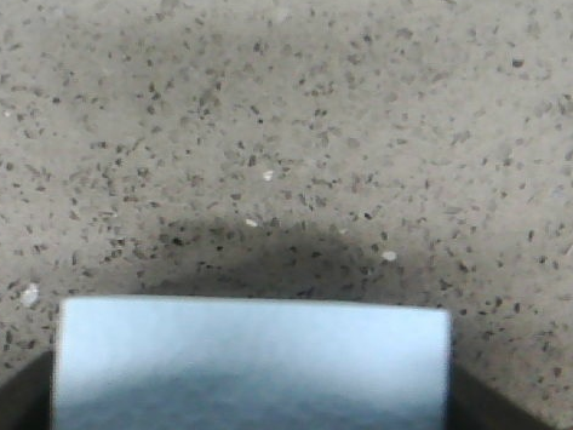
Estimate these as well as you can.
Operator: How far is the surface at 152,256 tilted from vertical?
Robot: Around 90 degrees
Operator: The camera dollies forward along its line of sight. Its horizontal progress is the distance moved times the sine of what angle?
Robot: Around 10 degrees
